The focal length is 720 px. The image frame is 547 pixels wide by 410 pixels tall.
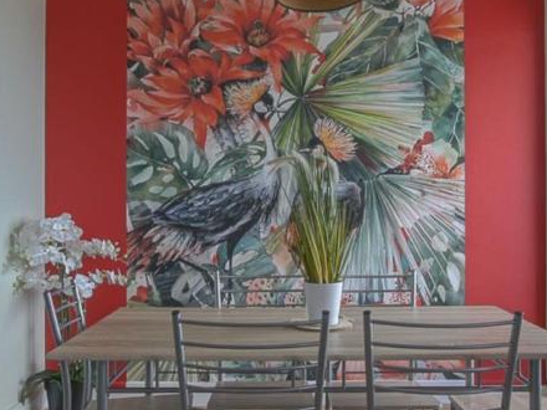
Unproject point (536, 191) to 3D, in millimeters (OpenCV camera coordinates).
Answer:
(1589, -81, 4331)

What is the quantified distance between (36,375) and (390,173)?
230 centimetres

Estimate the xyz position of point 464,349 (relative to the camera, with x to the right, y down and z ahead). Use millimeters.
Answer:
(548, 414, 2066)

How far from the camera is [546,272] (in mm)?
4295

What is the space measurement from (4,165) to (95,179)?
0.71 m

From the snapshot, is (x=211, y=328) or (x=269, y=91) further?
(x=269, y=91)

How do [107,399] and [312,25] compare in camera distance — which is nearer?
[107,399]

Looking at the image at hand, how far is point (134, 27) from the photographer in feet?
14.2

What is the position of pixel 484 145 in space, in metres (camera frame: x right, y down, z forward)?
(1.27, -0.36, 4.33)

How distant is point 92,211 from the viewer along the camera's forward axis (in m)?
4.35

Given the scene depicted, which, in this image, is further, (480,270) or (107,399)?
(480,270)

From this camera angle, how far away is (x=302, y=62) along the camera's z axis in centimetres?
430

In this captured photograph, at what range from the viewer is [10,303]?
377 cm

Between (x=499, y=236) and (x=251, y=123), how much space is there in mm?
1636

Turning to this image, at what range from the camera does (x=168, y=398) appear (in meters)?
2.80

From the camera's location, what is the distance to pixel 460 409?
263 cm

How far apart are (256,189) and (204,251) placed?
0.48 metres

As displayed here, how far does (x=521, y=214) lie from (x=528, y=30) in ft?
3.66

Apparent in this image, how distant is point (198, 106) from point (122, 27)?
0.66 meters

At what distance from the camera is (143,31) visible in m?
4.32

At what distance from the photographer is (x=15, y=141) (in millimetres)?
3874
